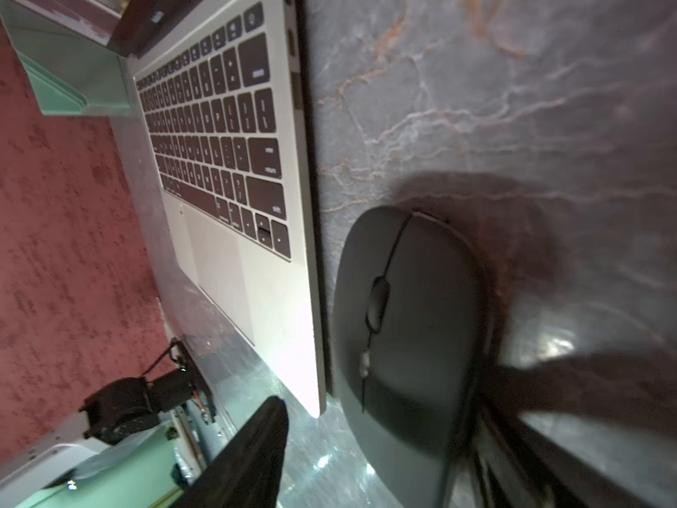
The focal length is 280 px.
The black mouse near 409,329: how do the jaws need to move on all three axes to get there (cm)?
right by 1.0, up by 3.1, forward by 0.2
